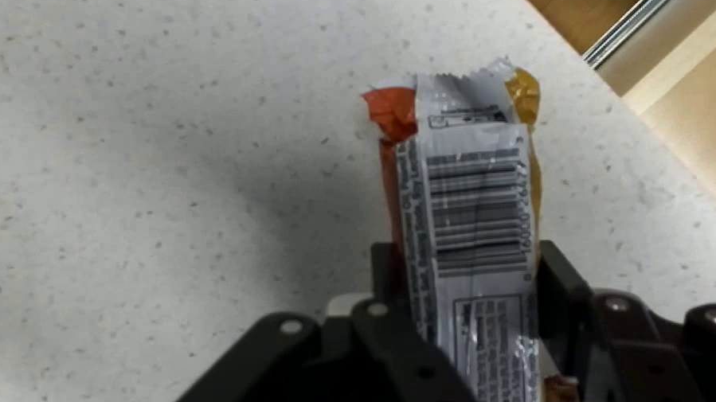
Question: Find the distance between the point at 252,65 and the camera. Report lengths in millimeters. No need to be exact.
Answer: 204

Question: Which is closer to the camera if you compare the silver-and-yellow candy bar seen at 476,208 and the point at 245,189?
Answer: silver-and-yellow candy bar seen at 476,208

Question: Tell me the distance from the viewpoint to the point at 222,361. Report lengths in millimeters. No need to be exact.
Answer: 107

